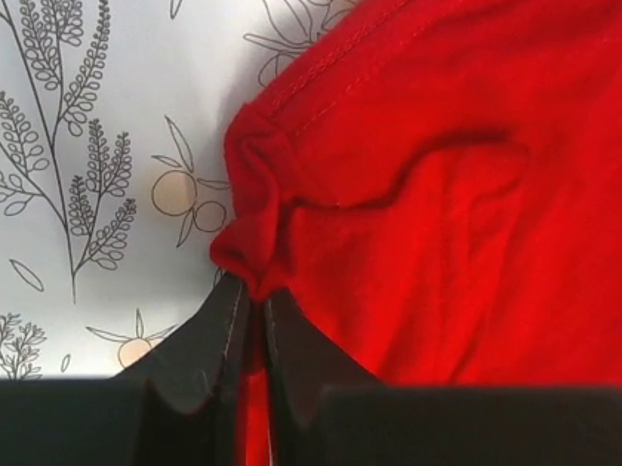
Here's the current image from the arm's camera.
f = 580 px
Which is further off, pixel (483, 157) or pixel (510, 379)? Pixel (510, 379)
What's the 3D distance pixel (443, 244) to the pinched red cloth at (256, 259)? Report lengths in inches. 2.2 in
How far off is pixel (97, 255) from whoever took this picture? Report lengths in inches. 5.2 in
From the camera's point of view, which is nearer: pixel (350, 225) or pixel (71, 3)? Pixel (71, 3)
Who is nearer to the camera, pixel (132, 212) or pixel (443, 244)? Pixel (132, 212)
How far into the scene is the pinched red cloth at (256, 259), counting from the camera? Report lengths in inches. 5.4 in
